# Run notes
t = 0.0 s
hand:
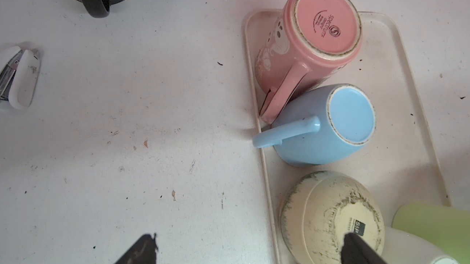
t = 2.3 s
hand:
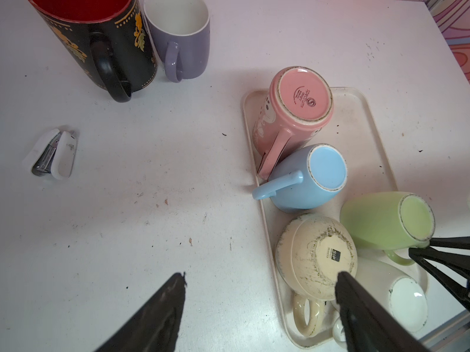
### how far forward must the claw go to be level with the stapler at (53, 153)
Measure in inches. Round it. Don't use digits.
Seven inches

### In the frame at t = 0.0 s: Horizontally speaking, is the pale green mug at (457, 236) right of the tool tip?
Yep

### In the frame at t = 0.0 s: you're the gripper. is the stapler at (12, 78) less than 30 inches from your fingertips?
Yep

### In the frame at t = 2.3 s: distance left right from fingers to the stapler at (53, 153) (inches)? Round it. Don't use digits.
Left: ten inches

